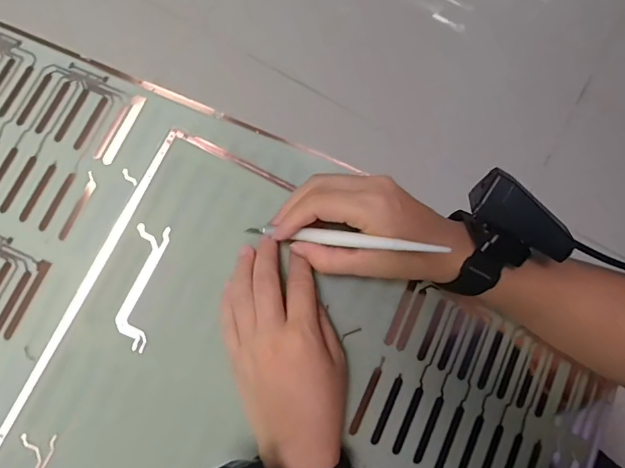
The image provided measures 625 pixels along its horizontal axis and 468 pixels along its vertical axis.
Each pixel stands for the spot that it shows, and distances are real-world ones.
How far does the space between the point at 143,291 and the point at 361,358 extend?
171 millimetres

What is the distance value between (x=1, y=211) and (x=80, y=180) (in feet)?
0.23

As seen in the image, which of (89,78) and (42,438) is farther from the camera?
(89,78)

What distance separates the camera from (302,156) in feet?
1.23

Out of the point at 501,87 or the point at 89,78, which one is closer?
the point at 89,78

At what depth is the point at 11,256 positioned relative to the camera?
1.173 feet

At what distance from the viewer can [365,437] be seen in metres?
0.33

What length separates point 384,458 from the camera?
0.33 meters

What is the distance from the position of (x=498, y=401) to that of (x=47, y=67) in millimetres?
484

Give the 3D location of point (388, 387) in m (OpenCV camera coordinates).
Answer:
(0.059, 0.120, 0.340)

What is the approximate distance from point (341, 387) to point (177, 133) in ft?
0.73

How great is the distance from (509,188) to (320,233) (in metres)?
0.13

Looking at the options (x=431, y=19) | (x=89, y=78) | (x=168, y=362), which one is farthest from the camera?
(x=431, y=19)

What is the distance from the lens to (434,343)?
1.160ft

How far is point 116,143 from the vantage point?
14.72 inches

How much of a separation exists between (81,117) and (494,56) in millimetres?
1797

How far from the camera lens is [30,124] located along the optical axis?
382 mm

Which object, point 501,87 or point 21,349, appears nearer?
point 21,349

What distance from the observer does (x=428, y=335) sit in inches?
13.95

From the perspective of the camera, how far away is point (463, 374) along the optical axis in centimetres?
35.3

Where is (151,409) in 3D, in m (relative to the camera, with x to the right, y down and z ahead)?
(-0.116, 0.127, 0.314)

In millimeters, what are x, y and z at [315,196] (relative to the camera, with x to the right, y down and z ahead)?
(2, -25, 288)

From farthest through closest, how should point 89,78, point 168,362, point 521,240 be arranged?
1. point 89,78
2. point 168,362
3. point 521,240
